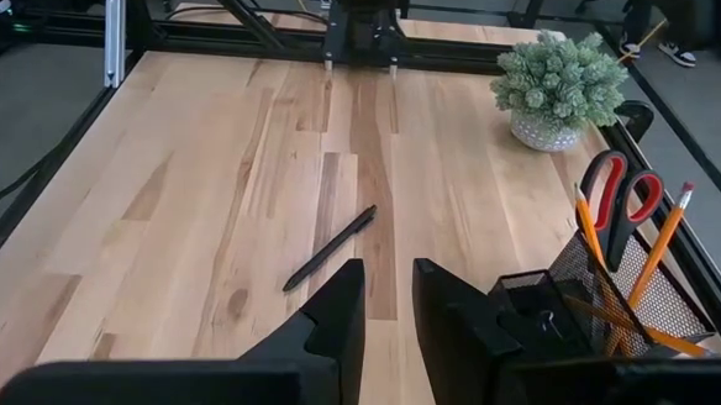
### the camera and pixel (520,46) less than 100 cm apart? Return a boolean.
true

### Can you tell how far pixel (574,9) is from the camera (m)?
Pixel (574,9) sits about 2.600 m away.

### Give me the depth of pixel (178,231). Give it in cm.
Pixel (178,231) sits about 42.2 cm away.

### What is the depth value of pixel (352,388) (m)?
It's roughly 0.077 m from the lens.

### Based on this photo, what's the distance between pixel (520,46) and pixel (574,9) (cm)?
roughly 262.2 cm

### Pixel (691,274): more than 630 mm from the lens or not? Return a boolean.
false

